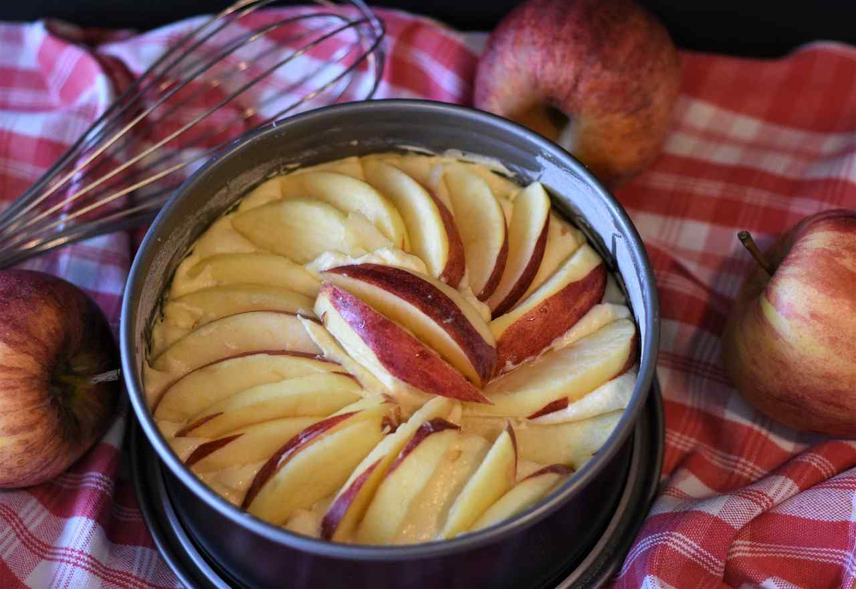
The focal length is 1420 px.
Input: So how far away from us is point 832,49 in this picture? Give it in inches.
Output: 26.6 in.
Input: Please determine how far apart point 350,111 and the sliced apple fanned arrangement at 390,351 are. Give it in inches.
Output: 4.4 in.
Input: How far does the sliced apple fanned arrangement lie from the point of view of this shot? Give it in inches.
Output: 20.2 in.
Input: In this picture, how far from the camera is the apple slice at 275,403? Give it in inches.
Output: 20.2 in.
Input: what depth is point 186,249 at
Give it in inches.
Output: 22.5 in.
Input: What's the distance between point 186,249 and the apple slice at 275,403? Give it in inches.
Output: 3.6 in.
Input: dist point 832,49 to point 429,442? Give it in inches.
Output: 12.2 in.
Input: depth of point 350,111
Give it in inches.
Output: 22.4 in.
